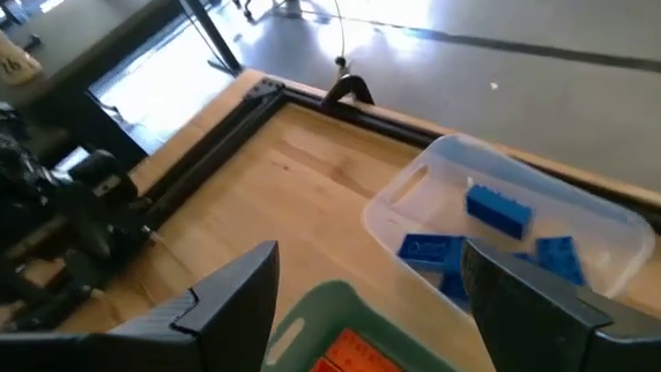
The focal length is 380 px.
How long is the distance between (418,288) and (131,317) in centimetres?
37.3

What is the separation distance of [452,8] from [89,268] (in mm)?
2355

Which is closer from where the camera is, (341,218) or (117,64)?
(341,218)

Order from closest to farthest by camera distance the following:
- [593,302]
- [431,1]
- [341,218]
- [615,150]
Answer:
[593,302]
[341,218]
[615,150]
[431,1]

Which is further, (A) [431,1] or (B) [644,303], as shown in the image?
(A) [431,1]

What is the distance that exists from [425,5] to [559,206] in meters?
2.362

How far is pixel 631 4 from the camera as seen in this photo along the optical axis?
5.734 feet

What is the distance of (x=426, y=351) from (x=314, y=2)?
3.130 metres

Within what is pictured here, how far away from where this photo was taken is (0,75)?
2.513ft

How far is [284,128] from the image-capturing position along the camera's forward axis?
624 mm

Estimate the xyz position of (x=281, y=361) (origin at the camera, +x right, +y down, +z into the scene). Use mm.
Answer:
(-43, 156, 331)

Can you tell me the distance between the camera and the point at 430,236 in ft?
1.221

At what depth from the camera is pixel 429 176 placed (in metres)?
0.460

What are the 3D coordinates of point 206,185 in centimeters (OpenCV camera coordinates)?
(-19.9, -0.1, 60.5)

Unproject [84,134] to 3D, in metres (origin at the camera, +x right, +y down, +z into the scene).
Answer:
(-0.534, -0.112, 0.822)

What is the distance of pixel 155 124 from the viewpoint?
2561 mm

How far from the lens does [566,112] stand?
4.913 ft

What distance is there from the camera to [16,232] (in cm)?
33.0

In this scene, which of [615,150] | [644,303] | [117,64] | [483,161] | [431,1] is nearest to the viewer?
[644,303]

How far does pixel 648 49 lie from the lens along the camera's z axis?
5.080 feet

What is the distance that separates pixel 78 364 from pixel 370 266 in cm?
39.1

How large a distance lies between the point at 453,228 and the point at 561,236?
0.104 metres

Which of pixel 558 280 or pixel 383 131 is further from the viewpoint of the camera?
pixel 383 131
